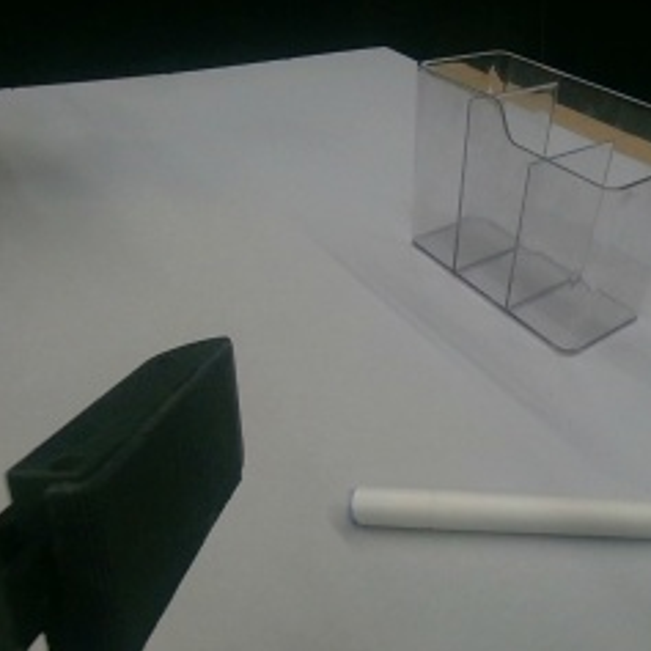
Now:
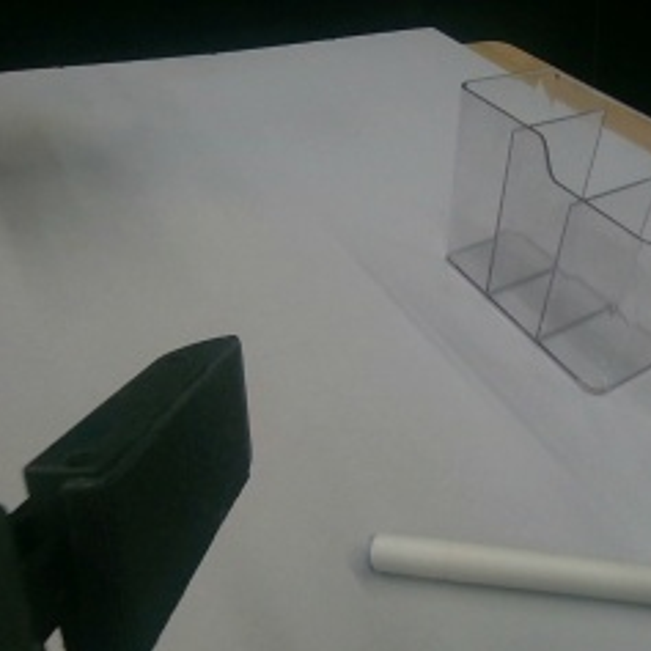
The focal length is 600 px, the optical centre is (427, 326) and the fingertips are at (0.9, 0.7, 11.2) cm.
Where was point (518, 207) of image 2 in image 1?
[478, 187]
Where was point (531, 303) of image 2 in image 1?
[498, 277]
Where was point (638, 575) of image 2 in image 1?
[623, 509]
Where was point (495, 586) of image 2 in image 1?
[481, 532]
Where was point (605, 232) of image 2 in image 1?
[566, 184]
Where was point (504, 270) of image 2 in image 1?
[469, 250]
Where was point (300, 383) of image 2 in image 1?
[273, 361]
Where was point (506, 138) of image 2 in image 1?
[464, 111]
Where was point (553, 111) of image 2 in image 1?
[508, 90]
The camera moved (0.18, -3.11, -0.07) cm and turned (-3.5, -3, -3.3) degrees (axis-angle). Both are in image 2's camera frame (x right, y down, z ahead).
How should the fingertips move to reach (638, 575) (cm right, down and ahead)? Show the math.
Match in image 1: (623, 509)
Lens distortion: small
Without the rotation = (623, 509) rotated by (3.5, 3, 3.3) degrees = (645, 484)
Shift in y = 484 - 575 = -91 px
Pixels from centre = 484 - 326 = 158 px
Depth = (focal length × move down - pixels from centre × move ahead) / shift = (600 × (-3.11) - 158 × (-0.07)) / (-91) = (-1866 - (-11.06)) / (-91) = -1854.94 / (-91) = 20.4 cm
Right of the camera = (x - centre x) × depth / focal length = (638 - 427) × 20.4 / 600 = 7.2 cm
Down from the camera = (y - centre y) × depth / focal length = (575 - 326) × 20.4 / 600 = 8.5 cm
Offset = (right, down, depth) - fingertips = (7.2, 8.5, 20.4) - (0.9, 0.7, 11.2) = (6.3, 7.8, 9.2) cm
Would the fingertips close on that exact spot? no
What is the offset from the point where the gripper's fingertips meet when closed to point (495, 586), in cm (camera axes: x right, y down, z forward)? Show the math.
Match in image 1: (481, 532)
Lens distortion: small
Without the rotation = (481, 532) rotated by (3.5, 3, 3.3) degrees = (501, 496)
Shift in y = 496 - 586 = -90 px
Pixels from centre = 496 - 326 = 170 px
Depth = (focal length × move down - pixels from centre × move ahead) / shift = (600 × (-3.11) - 170 × (-0.07)) / (-90) = (-1866 - (-11.9)) / (-90) = -1854.1 / (-90) = 20.6 cm
Right of the camera = (x - centre x) × depth / focal length = (495 - 427) × 20.6 / 600 = 2.3 cm
Down from the camera = (y - centre y) × depth / focal length = (586 - 326) × 20.6 / 600 = 8.9 cm
Offset = (right, down, depth) - fingertips = (2.3, 8.9, 20.6) - (0.9, 0.7, 11.2) = (1.4, 8.2, 9.4) cm
Would the fingertips close on that exact spot? no
